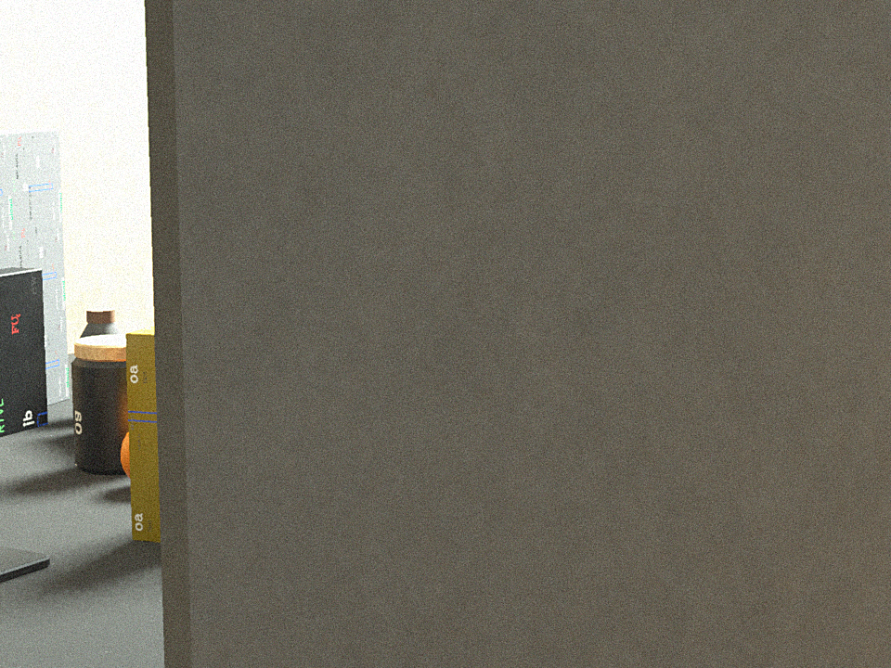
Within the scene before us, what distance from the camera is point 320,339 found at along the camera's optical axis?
3.437 ft

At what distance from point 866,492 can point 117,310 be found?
4.185 feet

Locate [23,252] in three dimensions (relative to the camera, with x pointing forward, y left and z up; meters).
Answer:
(2.086, 0.447, 0.086)

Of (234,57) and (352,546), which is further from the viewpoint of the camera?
(352,546)

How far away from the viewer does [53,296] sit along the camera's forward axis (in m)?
2.143

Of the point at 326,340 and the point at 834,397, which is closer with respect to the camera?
the point at 326,340

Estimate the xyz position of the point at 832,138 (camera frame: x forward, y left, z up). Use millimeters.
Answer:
(1481, -291, 147)

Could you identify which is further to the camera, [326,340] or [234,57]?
[326,340]

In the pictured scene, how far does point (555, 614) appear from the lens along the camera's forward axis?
1242 mm

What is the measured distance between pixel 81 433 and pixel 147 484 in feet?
0.898

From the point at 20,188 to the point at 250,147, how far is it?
1.138 m

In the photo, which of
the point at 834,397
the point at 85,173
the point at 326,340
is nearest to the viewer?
the point at 326,340

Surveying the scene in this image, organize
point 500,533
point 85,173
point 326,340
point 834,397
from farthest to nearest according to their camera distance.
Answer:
1. point 85,173
2. point 834,397
3. point 500,533
4. point 326,340

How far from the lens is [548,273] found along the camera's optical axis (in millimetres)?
1207

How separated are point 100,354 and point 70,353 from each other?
0.776 m

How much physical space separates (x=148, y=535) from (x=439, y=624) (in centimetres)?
44.7

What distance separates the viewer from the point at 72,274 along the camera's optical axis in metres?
2.517

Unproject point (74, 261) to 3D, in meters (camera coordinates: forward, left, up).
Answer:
(2.518, 0.474, 0.093)

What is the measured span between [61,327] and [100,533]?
63.6 cm

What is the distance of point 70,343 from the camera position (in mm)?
2523

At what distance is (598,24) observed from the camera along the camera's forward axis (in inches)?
48.31

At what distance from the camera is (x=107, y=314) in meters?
2.040

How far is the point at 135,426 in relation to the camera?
1525 mm
